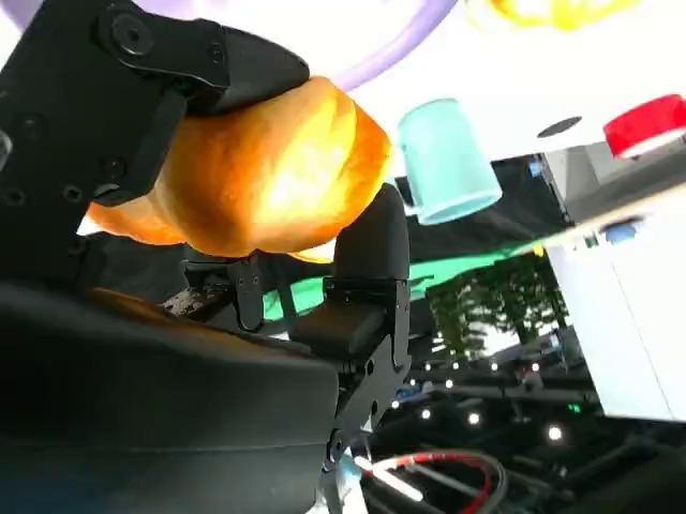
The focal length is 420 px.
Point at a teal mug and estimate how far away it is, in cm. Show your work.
Position in the image: (445, 161)
Edges: (419, 105), (464, 216)
Apparent size = √((464 - 419)² + (216 - 105)²) = 120 px
Actual size ≈ 11.0 cm
Distance from the camera = focal length × actual size / apparent size = 420 × 11.0 / 120 = 38.5 cm
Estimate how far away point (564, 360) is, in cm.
405.0
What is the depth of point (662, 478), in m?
3.141
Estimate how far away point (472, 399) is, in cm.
455.4
